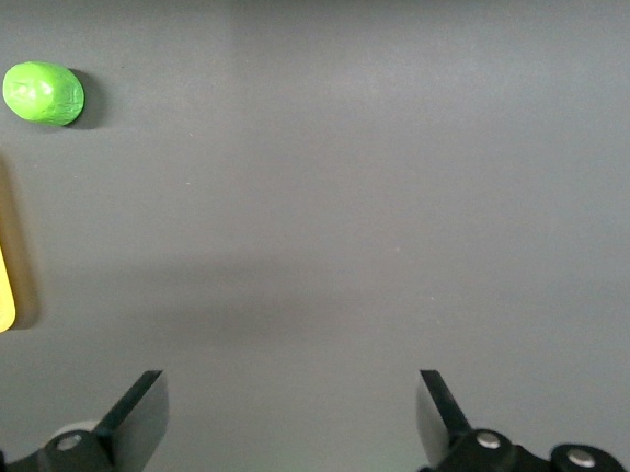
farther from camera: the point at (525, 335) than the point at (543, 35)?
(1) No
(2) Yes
2
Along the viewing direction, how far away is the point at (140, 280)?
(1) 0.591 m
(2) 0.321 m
1
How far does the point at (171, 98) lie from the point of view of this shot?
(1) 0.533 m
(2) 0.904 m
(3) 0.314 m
1
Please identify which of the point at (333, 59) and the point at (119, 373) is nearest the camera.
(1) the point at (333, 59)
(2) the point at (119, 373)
1
